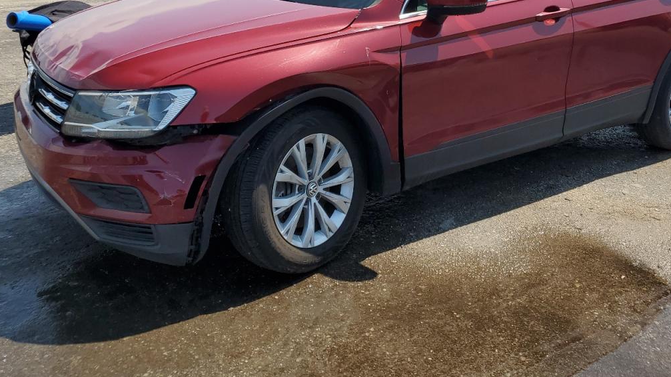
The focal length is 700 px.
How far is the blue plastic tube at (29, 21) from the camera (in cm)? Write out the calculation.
Endpoints: (5, 21), (52, 22)
Actual span ≈ 33.3 cm
Span in the image = √((52 - 5)² + (22 - 21)²) = 47 px
Distance = focal length × actual span / span in the image = 700 × 33.3 / 47 = 496.0 cm
